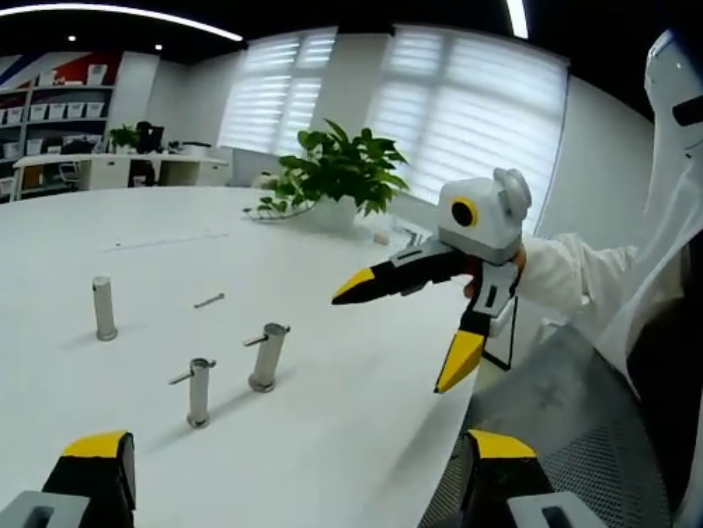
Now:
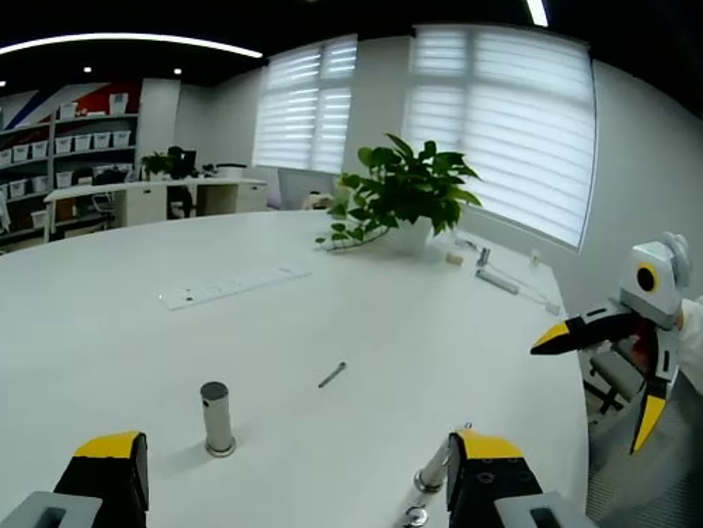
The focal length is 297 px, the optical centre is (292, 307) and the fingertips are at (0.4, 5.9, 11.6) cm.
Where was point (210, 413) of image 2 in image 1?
[96, 299]
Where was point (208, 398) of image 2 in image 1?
[95, 285]
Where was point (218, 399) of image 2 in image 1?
[102, 287]
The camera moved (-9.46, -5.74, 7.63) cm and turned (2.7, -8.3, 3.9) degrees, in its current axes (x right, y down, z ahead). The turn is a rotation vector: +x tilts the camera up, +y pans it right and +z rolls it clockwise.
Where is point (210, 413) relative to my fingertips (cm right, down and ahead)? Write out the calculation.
Match in image 1: (96, 299)
Lens distortion: too large to triangulate
Depth by eye ≈ 19.1 cm
Right of the camera ≈ -5.6 cm
Down from the camera ≈ 7.3 cm
Offset = (right, down, depth) − fingertips = (-5.6, 7.3, 19.1) − (0.4, 5.9, 11.6) = (-6.0, 1.4, 7.5) cm
Between the fingers? no
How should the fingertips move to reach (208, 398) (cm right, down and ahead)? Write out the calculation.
Match in image 1: (95, 285)
Lens distortion: too large to triangulate
Depth by eye ≈ 18.5 cm
Right of the camera ≈ -5.6 cm
Down from the camera ≈ 6.0 cm
Offset = (right, down, depth) − fingertips = (-5.6, 6.0, 18.5) − (0.4, 5.9, 11.6) = (-6.0, 0.1, 6.9) cm
Between the fingers? no
